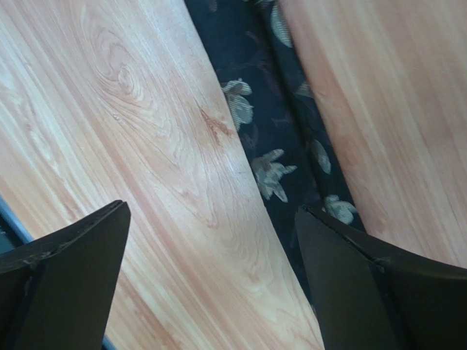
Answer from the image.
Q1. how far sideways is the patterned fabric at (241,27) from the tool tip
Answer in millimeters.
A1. right: 15 mm

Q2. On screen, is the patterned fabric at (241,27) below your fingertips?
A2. no

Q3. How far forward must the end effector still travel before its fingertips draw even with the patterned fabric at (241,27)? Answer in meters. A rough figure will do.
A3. 0.08 m

